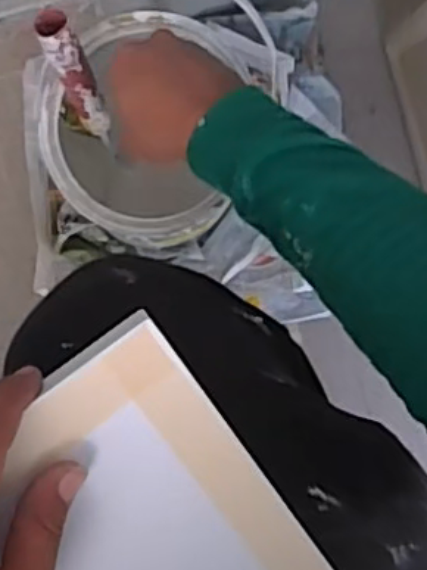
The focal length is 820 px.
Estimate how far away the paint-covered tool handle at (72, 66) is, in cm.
60.5
